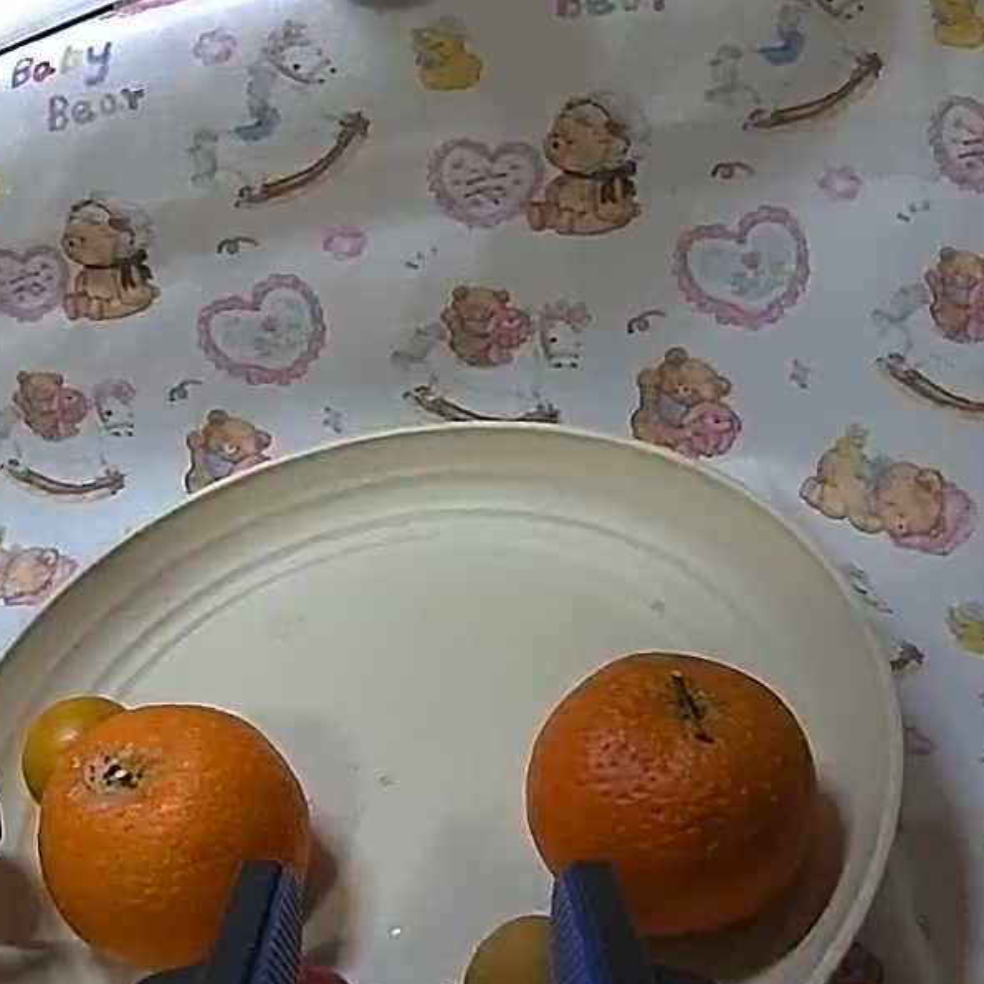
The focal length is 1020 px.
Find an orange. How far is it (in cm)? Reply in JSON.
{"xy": [670, 768], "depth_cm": 15.1}
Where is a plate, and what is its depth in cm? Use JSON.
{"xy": [394, 604], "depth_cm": 24.7}
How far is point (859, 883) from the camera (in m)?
0.14
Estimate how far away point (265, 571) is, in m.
0.26
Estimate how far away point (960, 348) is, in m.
0.23
